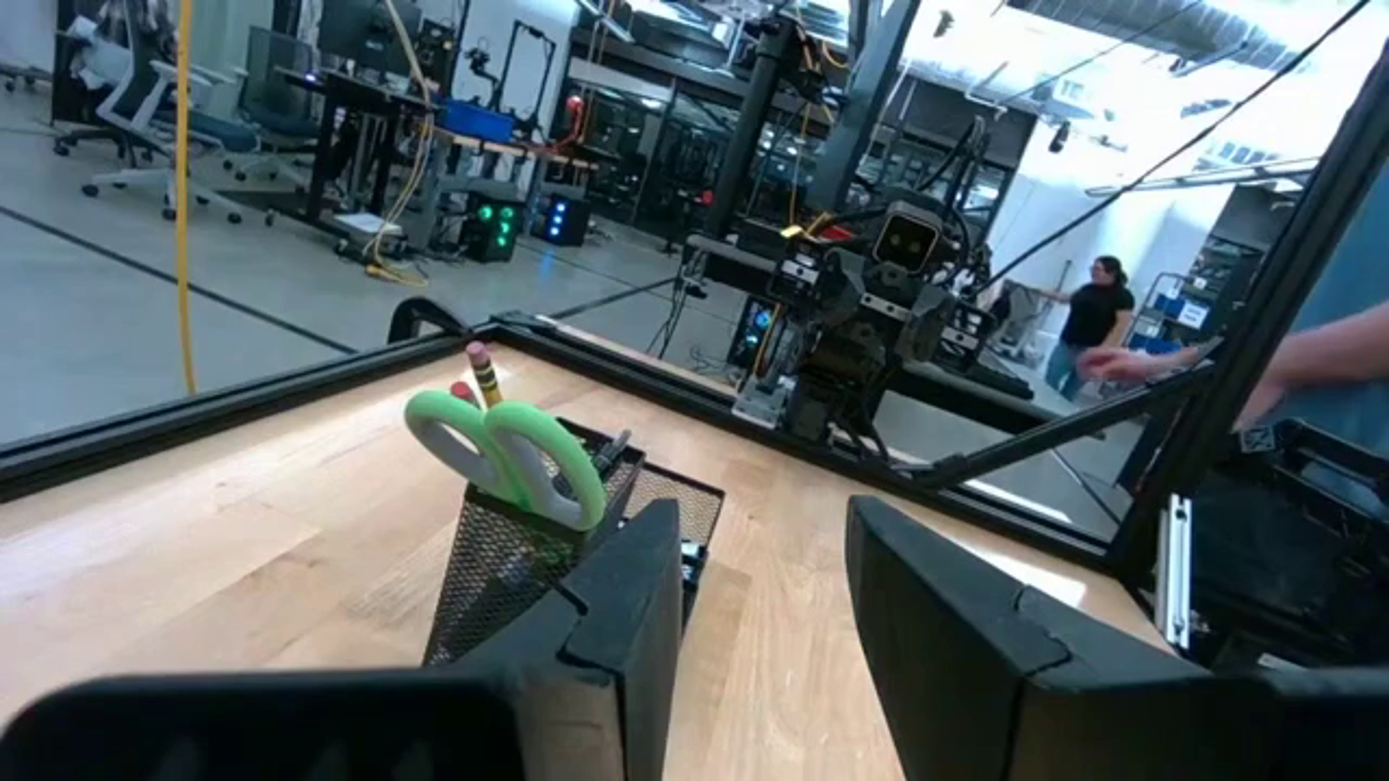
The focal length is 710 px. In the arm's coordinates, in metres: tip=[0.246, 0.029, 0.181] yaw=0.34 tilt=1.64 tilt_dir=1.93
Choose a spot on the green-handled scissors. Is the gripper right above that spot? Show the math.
Green-handled scissors: at (513, 432)
Where the gripper would land: below the image
Gap right in the image ≈ -0.058 m
Gap up in the image ≈ 0.110 m
Image right, in the arm's axes = (cos(yaw), sin(yaw)) = (cos(0.34), sin(0.34)) = (0.943, 0.333)
Image up, in the arm's axes = (-sin(yaw), cos(yaw)) = (-0.333, 0.943)
Move = gap right × image right + gap up × image up = -0.058 × (0.943, 0.333) + 0.110 × (-0.333, 0.943) = (-0.091, 0.084) m
Target = tip + move = (0.246, 0.029) + (-0.091, 0.084) = (0.155, 0.113) m
Distance to move = √((-0.091)² + 0.084²) = 0.124 m
Lined up (within 0.02 m)? 0.124 ≥ 0.02, so no
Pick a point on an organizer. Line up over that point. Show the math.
Organizer: at (513, 556)
Where the gripper would land: below the image
Gap right in the image ≈ -0.051 m
Gap up in the image ≈ 0.146 m
Image right, in the arm's axes = (cos(yaw), sin(yaw)) = (cos(0.34), sin(0.34)) = (0.943, 0.333)
Image up, in the arm's axes = (-sin(yaw), cos(yaw)) = (-0.333, 0.943)
Move = gap right × image right + gap up × image up = -0.051 × (0.943, 0.333) + 0.146 × (-0.333, 0.943) = (-0.097, 0.121) m
Target = tip + move = (0.246, 0.029) + (-0.097, 0.121) = (0.149, 0.150) m
Distance to move = √((-0.097)² + 0.121²) = 0.155 m
Lined up to begin with (within 0.02 m)? 0.155 ≥ 0.02, so no
